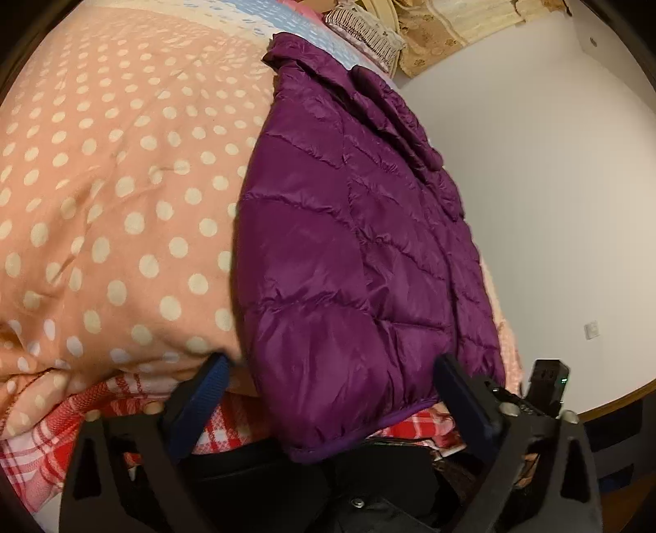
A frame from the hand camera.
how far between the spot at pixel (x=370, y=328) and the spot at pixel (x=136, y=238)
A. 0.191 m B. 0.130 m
B
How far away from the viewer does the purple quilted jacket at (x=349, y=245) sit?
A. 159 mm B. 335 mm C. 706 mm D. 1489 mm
A
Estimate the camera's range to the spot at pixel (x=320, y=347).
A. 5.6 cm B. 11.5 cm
B
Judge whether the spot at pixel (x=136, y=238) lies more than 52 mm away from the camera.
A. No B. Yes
B
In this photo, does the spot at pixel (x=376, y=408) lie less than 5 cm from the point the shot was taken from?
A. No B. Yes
A
